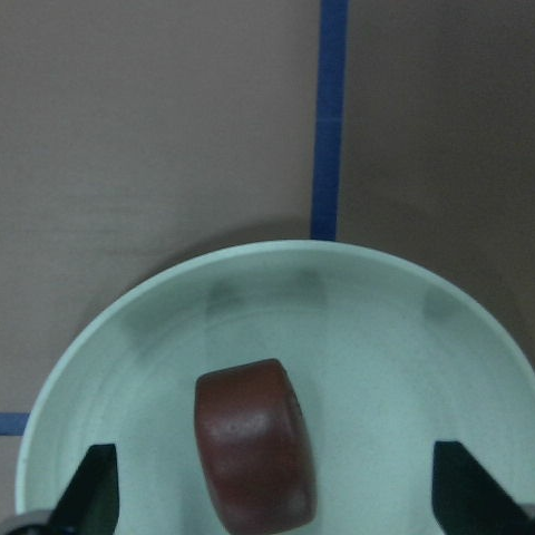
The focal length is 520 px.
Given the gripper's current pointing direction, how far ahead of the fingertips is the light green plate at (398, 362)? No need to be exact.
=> 4 cm
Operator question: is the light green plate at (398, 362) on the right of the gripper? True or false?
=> true
